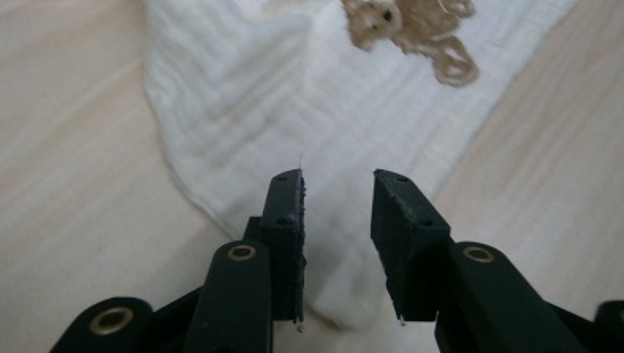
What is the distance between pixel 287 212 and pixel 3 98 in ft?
0.47

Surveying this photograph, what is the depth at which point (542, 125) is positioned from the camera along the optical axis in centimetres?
16.7

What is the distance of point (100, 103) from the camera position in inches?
5.71

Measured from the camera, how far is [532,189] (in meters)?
0.15

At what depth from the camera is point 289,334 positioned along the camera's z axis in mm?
122

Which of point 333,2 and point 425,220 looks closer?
point 425,220

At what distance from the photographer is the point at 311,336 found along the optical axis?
123 mm

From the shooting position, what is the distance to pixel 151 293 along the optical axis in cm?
12.2

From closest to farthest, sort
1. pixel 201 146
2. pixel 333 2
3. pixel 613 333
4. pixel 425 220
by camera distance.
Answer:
pixel 613 333
pixel 425 220
pixel 201 146
pixel 333 2

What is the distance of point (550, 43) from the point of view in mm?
187

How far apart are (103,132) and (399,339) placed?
143 mm

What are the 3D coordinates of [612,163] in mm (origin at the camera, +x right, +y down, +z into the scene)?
(143, -6, 164)

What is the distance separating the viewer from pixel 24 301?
0.381 feet

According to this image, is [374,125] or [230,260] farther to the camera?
[374,125]

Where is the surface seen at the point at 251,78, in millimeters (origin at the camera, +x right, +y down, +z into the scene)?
(-28, -45, 158)

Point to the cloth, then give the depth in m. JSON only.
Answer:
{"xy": [290, 89], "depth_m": 0.158}

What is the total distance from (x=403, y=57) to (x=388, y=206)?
110mm

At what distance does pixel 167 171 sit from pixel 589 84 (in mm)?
213
